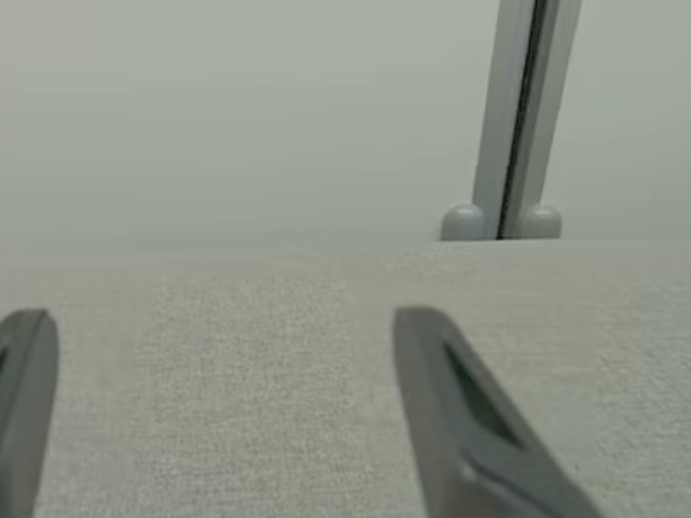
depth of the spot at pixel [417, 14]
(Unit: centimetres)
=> 73.2
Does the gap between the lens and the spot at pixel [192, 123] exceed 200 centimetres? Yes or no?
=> no
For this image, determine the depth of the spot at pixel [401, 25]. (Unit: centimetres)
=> 73.5
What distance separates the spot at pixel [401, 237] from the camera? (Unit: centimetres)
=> 82.5
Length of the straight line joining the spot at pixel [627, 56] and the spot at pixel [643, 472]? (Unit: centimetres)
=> 54.5
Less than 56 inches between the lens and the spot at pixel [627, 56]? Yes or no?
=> yes
